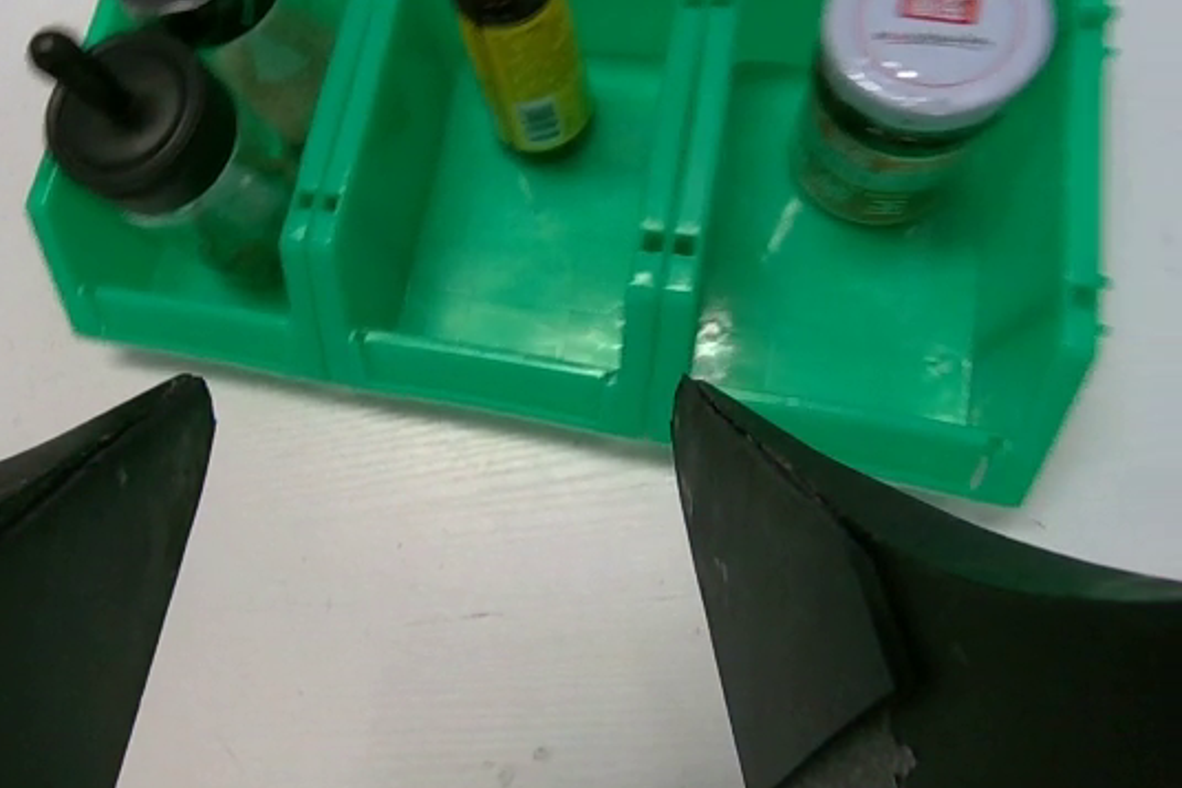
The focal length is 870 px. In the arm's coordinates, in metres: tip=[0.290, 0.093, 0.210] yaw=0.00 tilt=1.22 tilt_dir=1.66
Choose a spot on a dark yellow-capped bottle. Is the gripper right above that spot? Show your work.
Dark yellow-capped bottle: at (512, 9)
Where the gripper would land: (584, 506)
Error right in the image ≈ -0.004 m
Error up in the image ≈ 0.144 m
Image right, in the arm's axes = (cos(yaw), sin(yaw)) = (cos(0.00), sin(0.00)) = (1.000, 0.000)
Image up, in the arm's axes = (-sin(yaw), cos(yaw)) = (0.000, 1.000)
Move = error right × image right + error up × image up = -0.004 × (1.000, 0.000) + 0.144 × (0.000, 1.000) = (-0.004, 0.144) m
Goal = tip + move = (0.290, 0.093) + (-0.004, 0.144) = (0.286, 0.237) m
Length of the move = √((-0.004)² + 0.144²) = 0.144 m
Lined up (within 0.02 m)? 0.144 ≥ 0.02, so no
